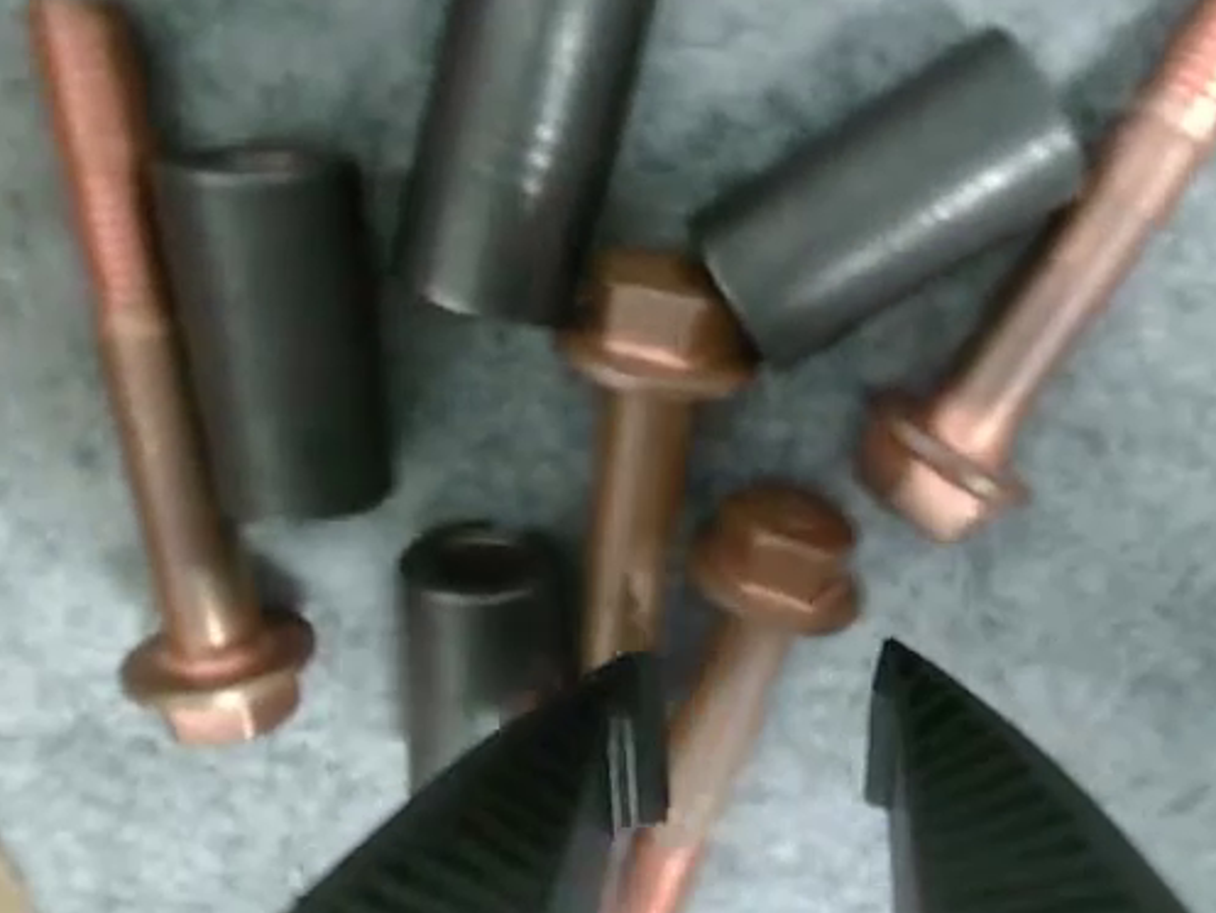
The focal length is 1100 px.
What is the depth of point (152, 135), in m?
0.11
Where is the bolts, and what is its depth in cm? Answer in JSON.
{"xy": [649, 432], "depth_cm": 11.3}
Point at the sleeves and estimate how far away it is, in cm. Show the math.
Pixel: (534, 113)
Endpoints: (429, 93), (619, 139)
Span in the image = √((619 - 429)² + (139 - 93)²) = 195 px
Real span ≈ 1.7 cm
Depth = focal length × real span / span in the image = 1100 × 1.7 / 195 = 9.6 cm
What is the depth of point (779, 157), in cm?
11.4
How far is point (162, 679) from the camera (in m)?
0.12
